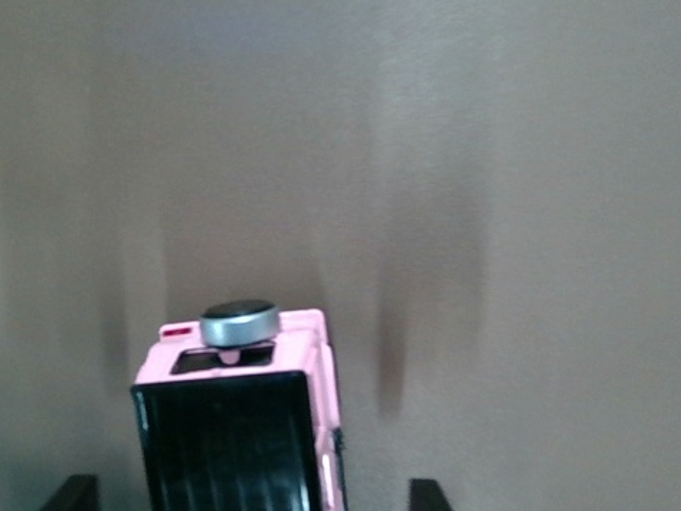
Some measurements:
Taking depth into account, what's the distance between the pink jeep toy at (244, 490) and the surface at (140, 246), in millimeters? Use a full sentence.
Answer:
The pink jeep toy at (244, 490) and the surface at (140, 246) sit about 83 mm from each other.
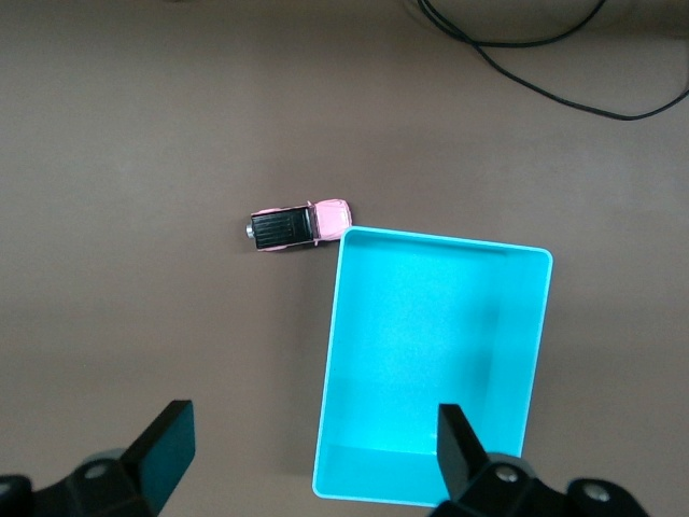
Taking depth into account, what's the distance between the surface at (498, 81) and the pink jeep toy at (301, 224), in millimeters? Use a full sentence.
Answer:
The surface at (498, 81) and the pink jeep toy at (301, 224) sit about 319 mm from each other.
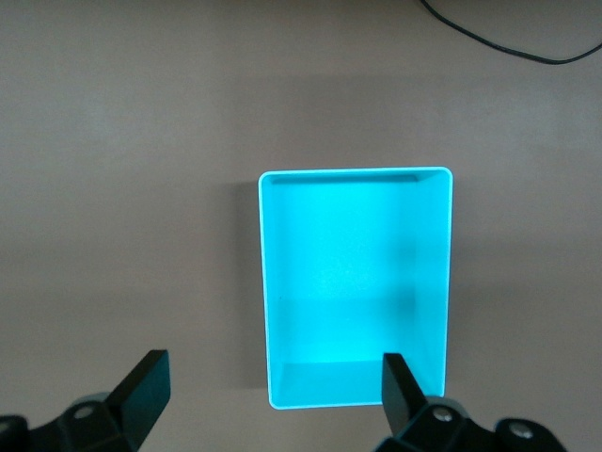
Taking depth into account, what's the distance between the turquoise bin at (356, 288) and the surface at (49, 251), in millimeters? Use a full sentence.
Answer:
The turquoise bin at (356, 288) and the surface at (49, 251) sit about 472 mm from each other.
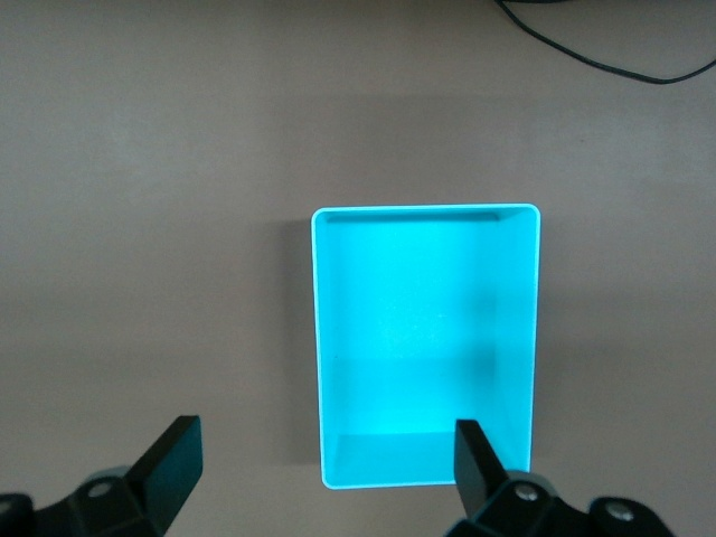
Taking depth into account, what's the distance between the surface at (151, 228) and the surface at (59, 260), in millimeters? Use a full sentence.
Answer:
The surface at (151, 228) and the surface at (59, 260) sit about 126 mm from each other.
